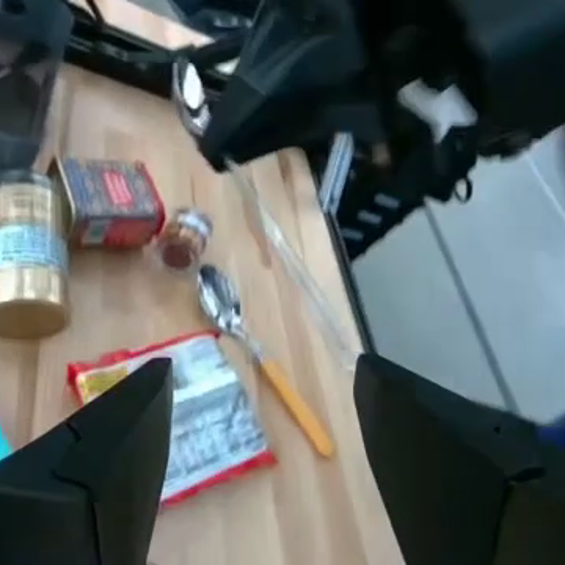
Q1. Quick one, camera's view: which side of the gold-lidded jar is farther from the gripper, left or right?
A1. left

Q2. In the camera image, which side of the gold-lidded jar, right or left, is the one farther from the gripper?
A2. left

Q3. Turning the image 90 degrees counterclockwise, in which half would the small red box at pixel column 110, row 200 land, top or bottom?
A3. bottom

